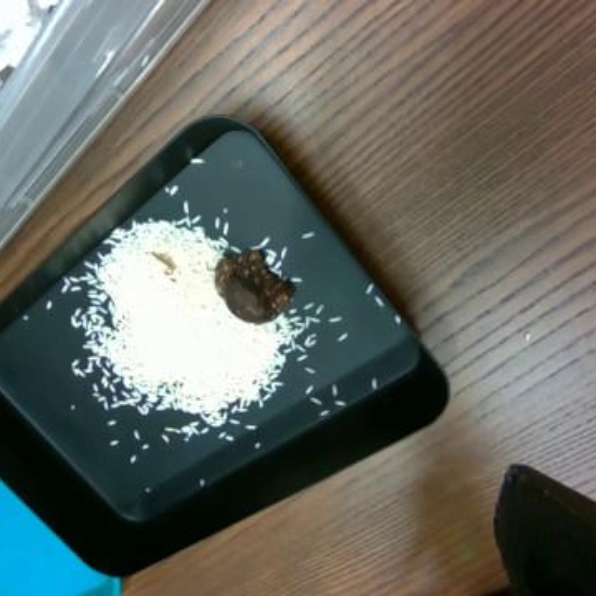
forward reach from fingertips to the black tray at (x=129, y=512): 0.215 meters.
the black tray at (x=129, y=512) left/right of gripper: Left.
